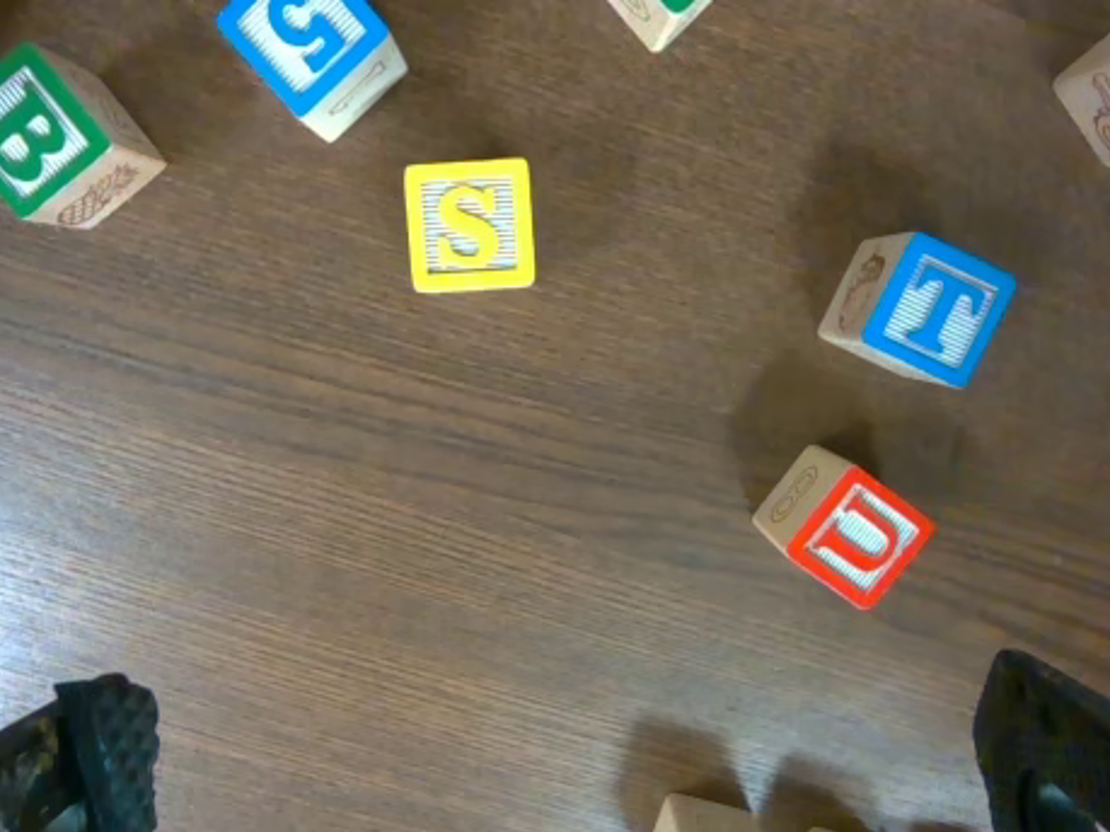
If the arm picks up objects in order from the right of the image to the left, which does it grab first, the cube at (920, 301) or the block at (44, 131)?
[A] the cube
[B] the block
-> A
To carry something from the block at (44, 131) over to the cube at (920, 301), which direction in the camera image does the arm travel, left or right?
[A] right
[B] left
-> A
